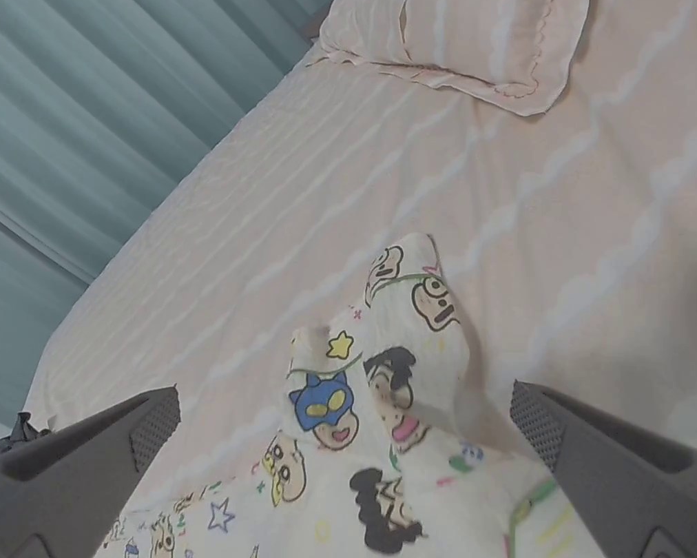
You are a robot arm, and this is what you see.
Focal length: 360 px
1. Could you figure out which of the spot at pixel (206,512) and the spot at pixel (235,344) is farther away?
Options: the spot at pixel (206,512) | the spot at pixel (235,344)
the spot at pixel (235,344)
2. Could you figure out which of the spot at pixel (191,260) and the spot at pixel (359,428) is farther away?
Options: the spot at pixel (359,428) | the spot at pixel (191,260)
the spot at pixel (191,260)
3. Could you figure out which of the spot at pixel (609,323) and the spot at pixel (299,476) is farther away?
Options: the spot at pixel (299,476) | the spot at pixel (609,323)
the spot at pixel (299,476)
4. What's the camera's distance to the spot at pixel (377,368)?
Options: 8.3 centimetres | 17.8 centimetres
17.8 centimetres
5. Between the spot at pixel (359,428) and the spot at pixel (206,512), how far is it?
Options: 27.5 centimetres | 53.7 centimetres | 104.9 centimetres | 14.1 centimetres
14.1 centimetres
6. What's the 3D distance the spot at pixel (377,368) to the spot at pixel (299,476)?
Options: 24.5 centimetres | 14.7 centimetres | 8.8 centimetres | 5.3 centimetres
8.8 centimetres
